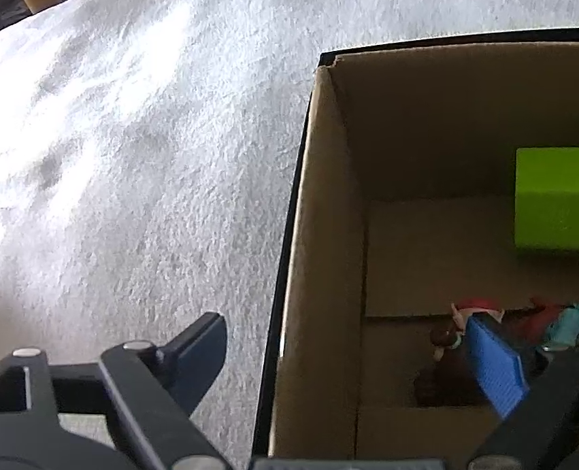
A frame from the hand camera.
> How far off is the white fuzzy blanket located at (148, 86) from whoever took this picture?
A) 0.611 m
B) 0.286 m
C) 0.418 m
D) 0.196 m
C
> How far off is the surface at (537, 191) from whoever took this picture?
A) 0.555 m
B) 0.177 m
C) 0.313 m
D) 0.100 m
B
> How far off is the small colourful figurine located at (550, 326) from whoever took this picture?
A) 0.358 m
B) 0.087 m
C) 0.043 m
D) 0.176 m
D
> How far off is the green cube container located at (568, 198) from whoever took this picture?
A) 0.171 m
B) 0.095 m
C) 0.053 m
A
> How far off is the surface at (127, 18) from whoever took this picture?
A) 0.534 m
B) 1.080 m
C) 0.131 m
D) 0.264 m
A
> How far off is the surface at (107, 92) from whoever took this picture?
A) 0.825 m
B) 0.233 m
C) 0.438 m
C
